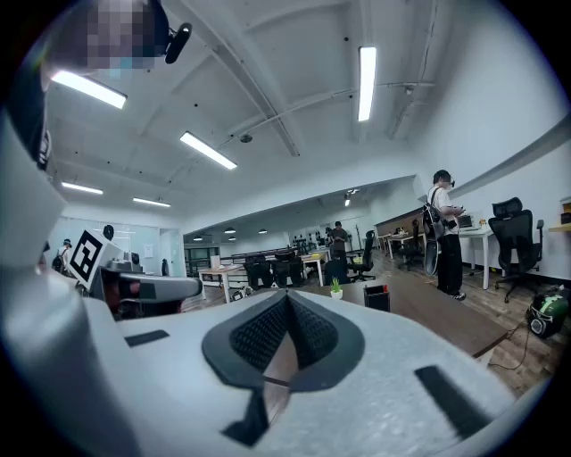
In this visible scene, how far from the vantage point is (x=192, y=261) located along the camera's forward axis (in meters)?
4.69

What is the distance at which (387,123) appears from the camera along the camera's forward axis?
220.3cm

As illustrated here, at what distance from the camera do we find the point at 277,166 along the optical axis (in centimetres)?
352.5

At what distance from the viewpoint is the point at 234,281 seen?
389.2cm

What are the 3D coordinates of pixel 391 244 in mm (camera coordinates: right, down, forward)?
(3605, 757, 3971)

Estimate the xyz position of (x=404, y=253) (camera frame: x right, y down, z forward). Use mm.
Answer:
(2857, 771, 2626)

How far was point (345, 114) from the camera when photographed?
7.144 ft

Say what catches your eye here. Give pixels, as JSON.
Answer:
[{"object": "person", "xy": [445, 236]}]

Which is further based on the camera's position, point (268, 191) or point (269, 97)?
point (268, 191)

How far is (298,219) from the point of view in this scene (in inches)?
197.58

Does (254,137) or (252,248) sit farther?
(252,248)

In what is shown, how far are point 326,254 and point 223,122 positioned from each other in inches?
159.26

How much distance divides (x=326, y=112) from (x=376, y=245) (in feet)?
17.72

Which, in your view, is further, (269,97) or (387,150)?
(387,150)

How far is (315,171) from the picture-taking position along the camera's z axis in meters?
3.17

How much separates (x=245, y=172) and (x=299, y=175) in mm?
1693

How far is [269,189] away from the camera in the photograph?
11.645ft

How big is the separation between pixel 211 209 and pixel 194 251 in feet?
6.97
